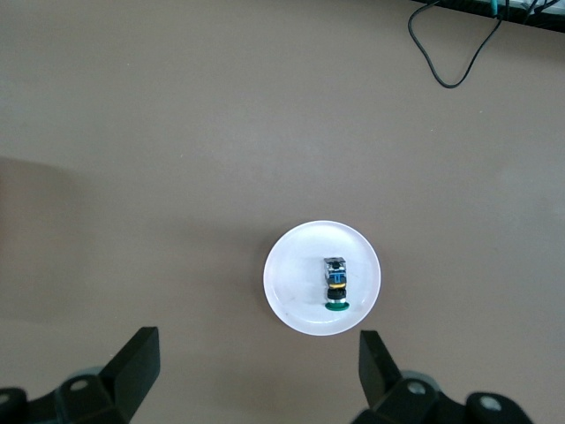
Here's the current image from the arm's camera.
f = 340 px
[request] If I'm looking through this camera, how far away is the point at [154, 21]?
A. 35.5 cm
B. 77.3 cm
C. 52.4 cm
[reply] C.
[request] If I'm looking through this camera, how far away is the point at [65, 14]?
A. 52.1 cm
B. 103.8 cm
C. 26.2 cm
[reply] A.
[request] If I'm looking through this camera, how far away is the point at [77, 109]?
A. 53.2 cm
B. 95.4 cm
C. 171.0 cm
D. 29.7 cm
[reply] A.
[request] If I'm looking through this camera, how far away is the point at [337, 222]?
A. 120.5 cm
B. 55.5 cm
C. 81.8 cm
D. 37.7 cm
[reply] B.
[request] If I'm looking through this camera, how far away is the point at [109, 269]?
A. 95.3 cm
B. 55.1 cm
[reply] B.
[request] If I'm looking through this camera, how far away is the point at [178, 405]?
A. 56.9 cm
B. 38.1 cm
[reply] A.
